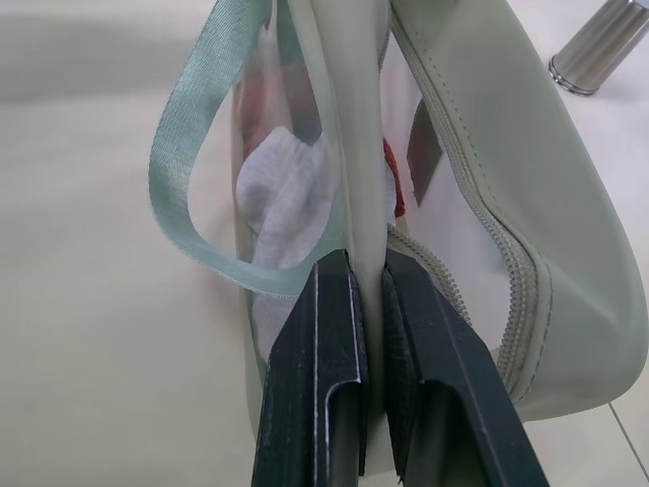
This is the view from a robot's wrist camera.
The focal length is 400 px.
- Give me the range from the camera to the zipper at (521,295). [inches] Tell me briefly.
- 3.4 in or so.
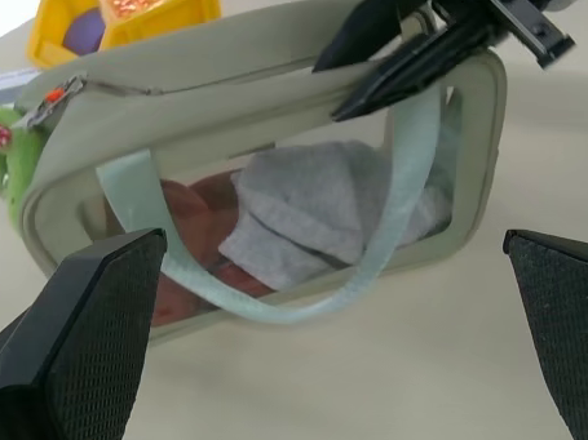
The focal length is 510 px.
- Give me the range from the camera to the lime plush keychain at (0,151). [inches] Tell me briefly.
- 9.6 in or so.
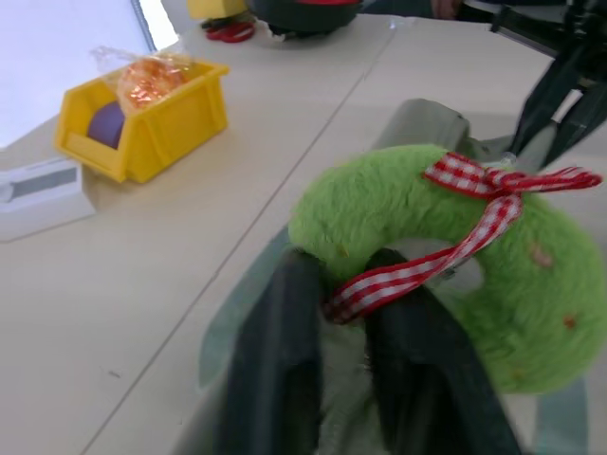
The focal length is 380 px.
- Give me the range from the camera to the red checked ribbon at (497,217). [inches] Tell me briefly.
- 3.0 in or so.
